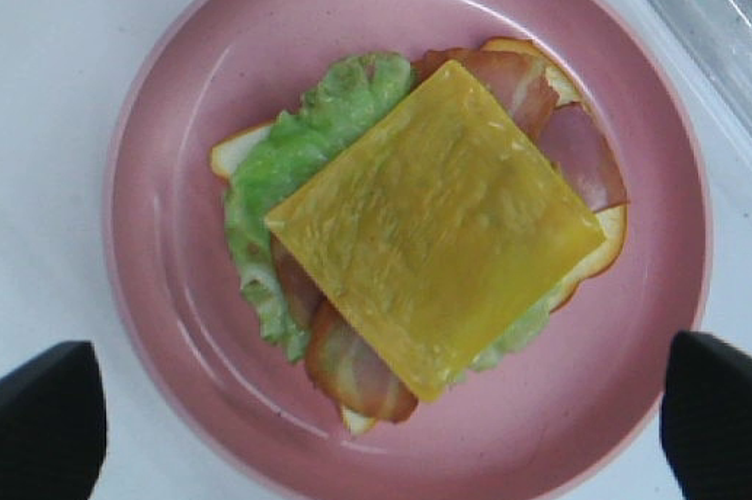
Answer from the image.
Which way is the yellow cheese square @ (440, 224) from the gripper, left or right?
right

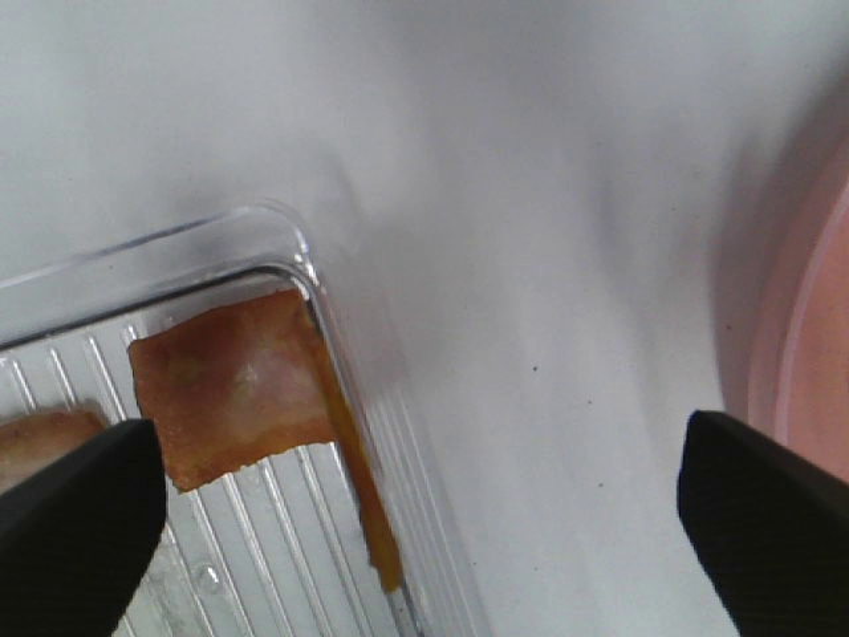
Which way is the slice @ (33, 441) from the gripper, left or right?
left

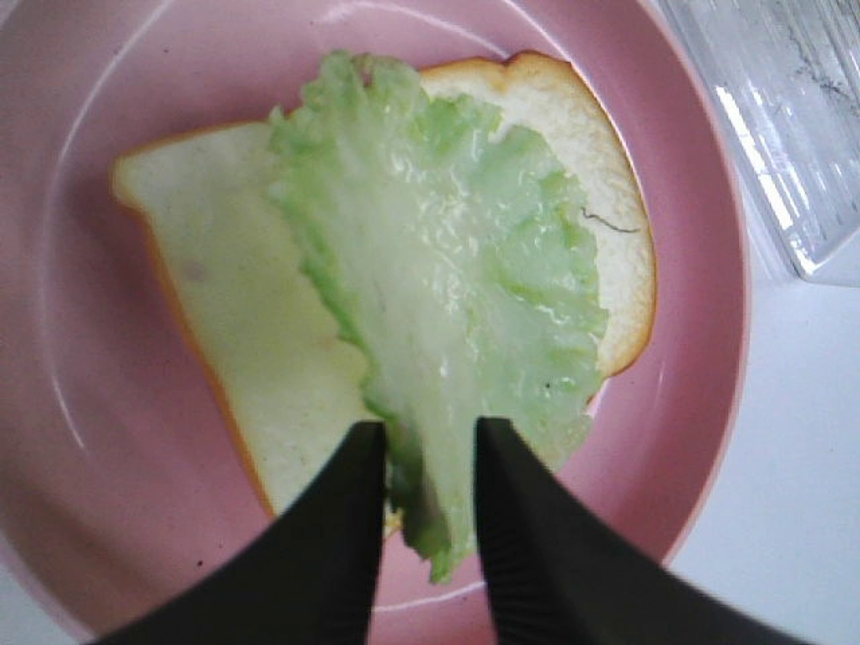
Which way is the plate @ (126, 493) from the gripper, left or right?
left

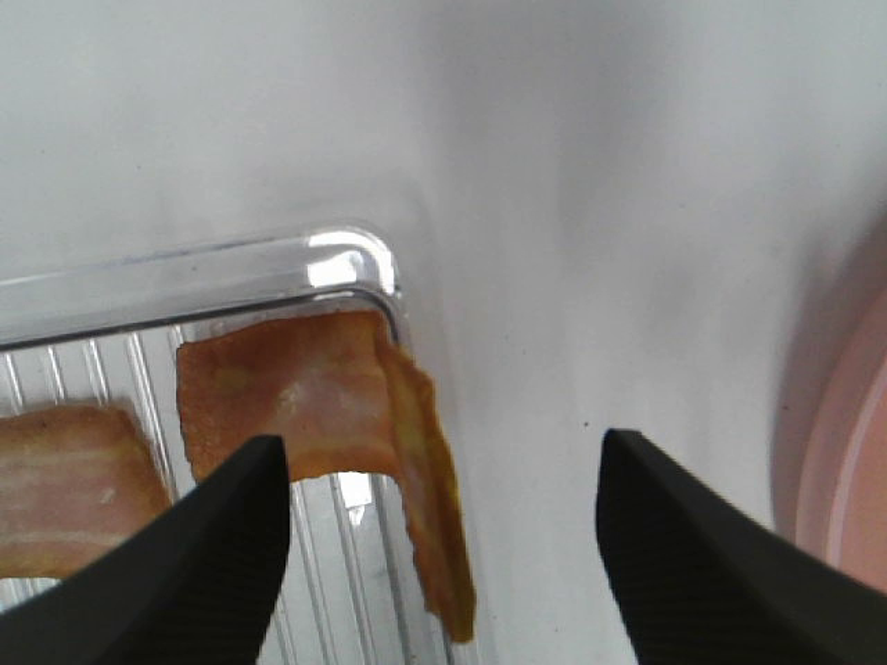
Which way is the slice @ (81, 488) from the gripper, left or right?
left

